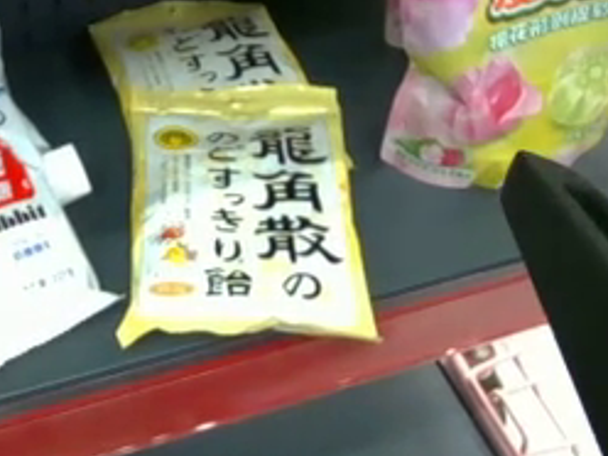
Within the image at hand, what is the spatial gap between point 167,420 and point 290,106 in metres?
0.220

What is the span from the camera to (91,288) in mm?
418

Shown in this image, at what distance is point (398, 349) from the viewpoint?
47.6 centimetres

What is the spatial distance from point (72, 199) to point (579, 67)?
0.991 feet

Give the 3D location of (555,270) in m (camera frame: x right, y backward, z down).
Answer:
(0.034, -0.122, 0.006)

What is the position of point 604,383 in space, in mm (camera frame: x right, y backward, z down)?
(37, -111, 20)

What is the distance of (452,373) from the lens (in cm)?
90.5

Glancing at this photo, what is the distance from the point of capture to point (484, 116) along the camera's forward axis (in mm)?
492

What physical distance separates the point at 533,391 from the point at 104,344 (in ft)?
2.010

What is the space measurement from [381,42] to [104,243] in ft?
0.922

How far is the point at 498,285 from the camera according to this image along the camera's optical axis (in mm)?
497

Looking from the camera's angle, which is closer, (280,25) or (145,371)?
(145,371)

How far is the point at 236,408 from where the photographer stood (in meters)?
0.442

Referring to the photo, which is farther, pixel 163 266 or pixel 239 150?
pixel 239 150

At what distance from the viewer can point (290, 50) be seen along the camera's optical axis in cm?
57.5

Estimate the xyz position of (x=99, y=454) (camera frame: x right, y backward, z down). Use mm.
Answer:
(-108, -417, 121)

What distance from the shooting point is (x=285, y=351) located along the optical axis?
435 millimetres

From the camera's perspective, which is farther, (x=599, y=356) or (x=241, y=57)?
(x=241, y=57)

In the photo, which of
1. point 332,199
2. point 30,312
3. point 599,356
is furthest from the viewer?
point 332,199

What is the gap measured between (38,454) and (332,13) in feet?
1.317

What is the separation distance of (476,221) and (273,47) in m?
0.181

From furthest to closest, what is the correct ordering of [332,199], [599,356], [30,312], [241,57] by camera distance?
[241,57], [332,199], [30,312], [599,356]

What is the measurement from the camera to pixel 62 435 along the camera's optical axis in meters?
0.401
